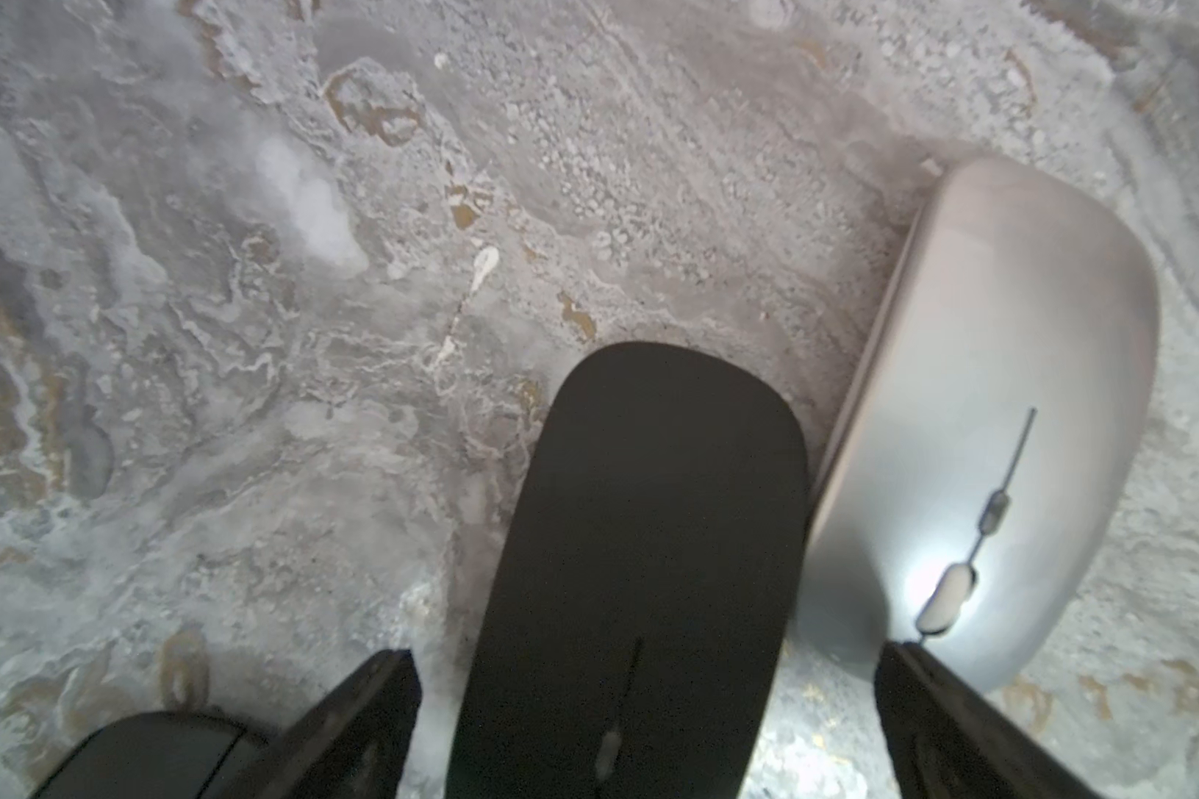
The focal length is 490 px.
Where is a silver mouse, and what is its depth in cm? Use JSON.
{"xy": [989, 425], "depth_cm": 9.4}
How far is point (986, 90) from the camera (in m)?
0.112
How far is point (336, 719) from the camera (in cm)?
7.5
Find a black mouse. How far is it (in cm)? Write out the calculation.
Location: (631, 634)
Opposite edges: (499, 563), (782, 638)
Apparent size = √((782 − 499)² + (638 − 563)²) = 293 px
Actual size ≈ 5.3 cm
Depth = focal length × actual size / apparent size = 490 × 5.3 / 293 = 8.9 cm
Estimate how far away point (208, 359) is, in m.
0.104
